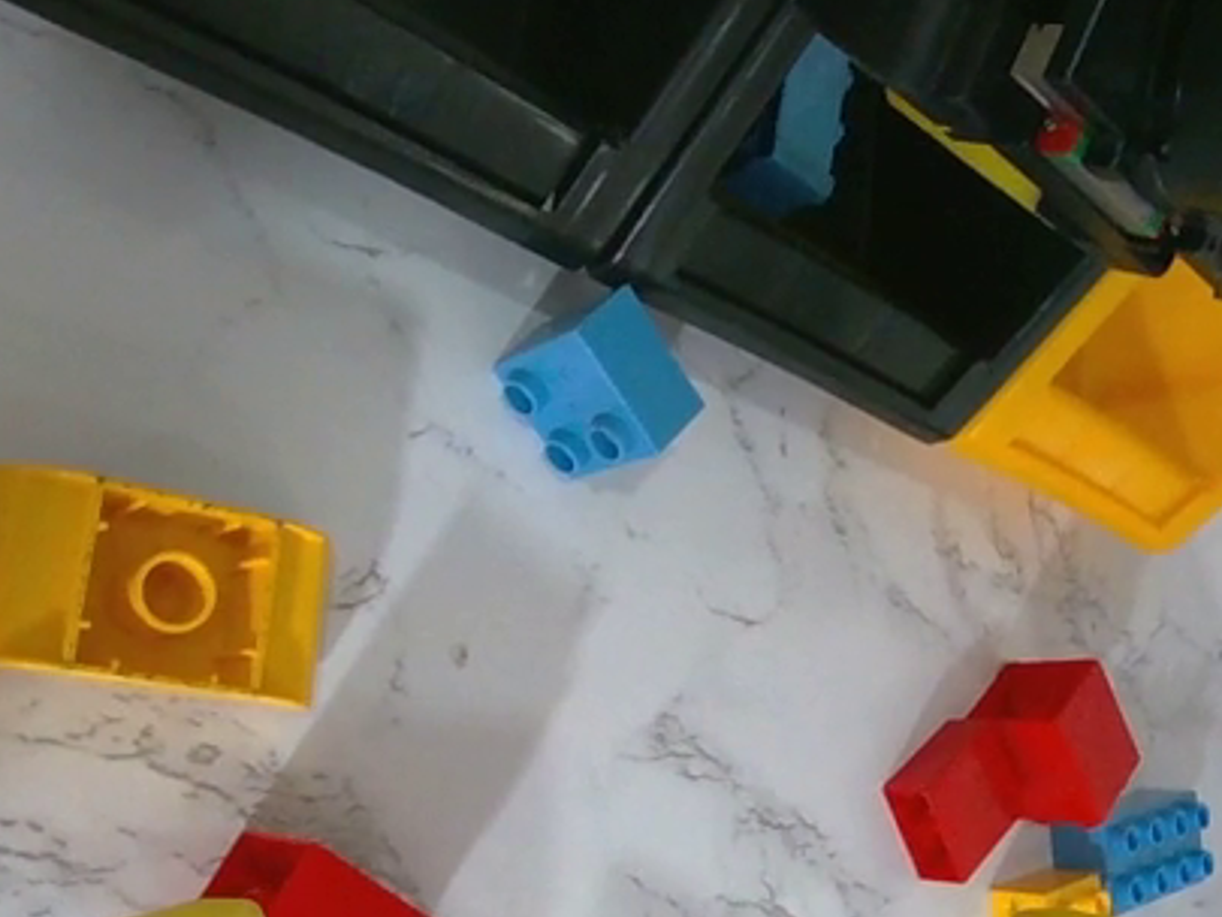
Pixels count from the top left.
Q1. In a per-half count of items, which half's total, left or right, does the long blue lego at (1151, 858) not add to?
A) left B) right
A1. A

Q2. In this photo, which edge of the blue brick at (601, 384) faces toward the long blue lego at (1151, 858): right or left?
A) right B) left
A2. A

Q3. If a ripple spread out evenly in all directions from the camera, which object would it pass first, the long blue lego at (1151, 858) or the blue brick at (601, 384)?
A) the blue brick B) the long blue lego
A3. A

